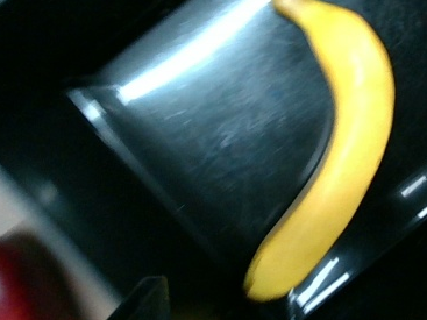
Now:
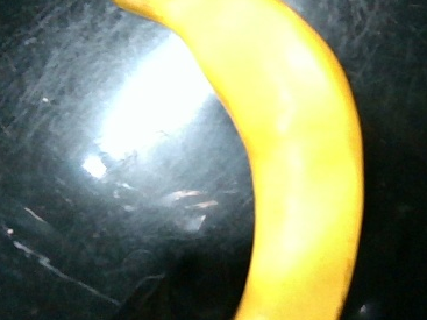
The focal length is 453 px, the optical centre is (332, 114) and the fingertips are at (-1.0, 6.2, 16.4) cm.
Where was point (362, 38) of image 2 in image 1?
[398, 46]
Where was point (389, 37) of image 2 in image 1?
[412, 48]
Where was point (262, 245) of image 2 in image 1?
[338, 142]
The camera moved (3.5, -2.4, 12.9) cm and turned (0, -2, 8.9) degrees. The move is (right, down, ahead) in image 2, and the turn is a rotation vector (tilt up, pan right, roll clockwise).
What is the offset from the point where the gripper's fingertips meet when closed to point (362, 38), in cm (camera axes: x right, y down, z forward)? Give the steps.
Same point in image 1: (398, 46)
Lens distortion: small
With the camera's turn undone = (398, 46) rotated by (0, 2, -8.9) degrees = (403, 35)
Parallax in x = 403 - 362 = 41 px
Pixels from centre = 403 - 332 = 71 px
Depth = (focal length * move right - pixels from centre * move ahead) / parallax = (453 * 3.5 - 71 * 12.9) / 41 = (1585.5 - 915.9) / 41 = 669.6 / 41 = 16.3 cm
Right of the camera = (x - centre x) * depth / focal length = (362 - 332) * 16.3 / 453 = 1.1 cm
Down from the camera = (y - centre y) * depth / focal length = (38 - 114) * 16.3 / 453 = -2.7 cm
From the fingertips = (right, down, depth) - fingertips = (1.1, -2.7, 16.3) - (-1.0, 6.2, 16.4) = (2.1, -8.9, -0.1) cm
Would the fingertips close on that exact spot? no
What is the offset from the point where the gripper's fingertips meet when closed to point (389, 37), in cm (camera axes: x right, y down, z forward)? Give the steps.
Same point in image 1: (412, 48)
Lens distortion: small
With the camera's turn undone = (412, 48) rotated by (0, 2, -8.9) degrees = (417, 35)
Parallax in x = 417 - 389 = 28 px
Pixels from centre = 417 - 332 = 85 px
Depth = (focal length * move right - pixels from centre * move ahead) / parallax = (453 * 3.5 - 85 * 12.9) / 28 = (1585.5 - 1096.5) / 28 = 489 / 28 = 17.5 cm
Right of the camera = (x - centre x) * depth / focal length = (389 - 332) * 17.5 / 453 = 2.2 cm
Down from the camera = (y - centre y) * depth / focal length = (37 - 114) * 17.5 / 453 = -3.0 cm
From the fingertips = (right, down, depth) - fingertips = (2.2, -3.0, 17.5) - (-1.0, 6.2, 16.4) = (3.2, -9.2, 1.1) cm
Would the fingertips close on that exact spot? no
